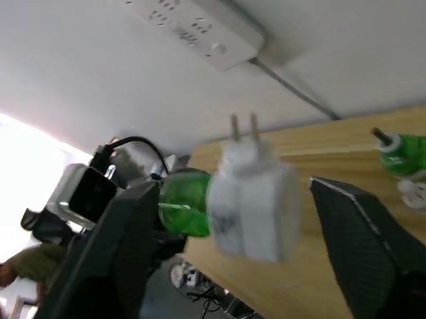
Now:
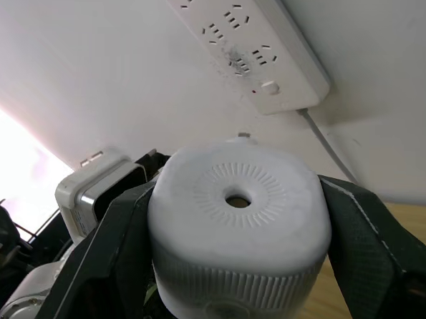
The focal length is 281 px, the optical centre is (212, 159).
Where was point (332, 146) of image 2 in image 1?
[290, 83]
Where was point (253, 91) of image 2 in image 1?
[207, 55]
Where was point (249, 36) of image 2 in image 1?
[185, 14]
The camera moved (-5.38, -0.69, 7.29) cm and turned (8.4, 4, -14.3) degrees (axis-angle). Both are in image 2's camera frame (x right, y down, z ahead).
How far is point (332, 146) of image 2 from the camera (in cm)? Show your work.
In image 1: (290, 83)
Lens distortion: small
Corrected for the turn = (290, 83) rotated by (-8.4, -4, 14.3) degrees = (278, 145)
Shift in x = 278 - 332 = -54 px
Pixels from centre = 278 - 212 = 66 px
Depth = (focal length · move right - pixels from centre · move ahead) / shift = (281 · (-5.38) - 66 · 7.29) / (-54) = (-1511.78 - 481.14) / (-54) = -1992.92 / (-54) = 36.9 cm
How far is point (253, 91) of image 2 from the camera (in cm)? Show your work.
In image 1: (207, 55)
Lens distortion: small
Corrected for the turn = (207, 55) rotated by (-8.4, -4, 14.3) degrees = (208, 99)
Shift in x = 208 - 253 = -45 px
Pixels from centre = 208 - 212 = -4 px
Depth = (focal length · move right - pixels from centre · move ahead) / shift = (281 · (-5.38) - (-4) · 7.29) / (-45) = (-1511.78 - (-29.16)) / (-45) = -1482.62 / (-45) = 32.9 cm
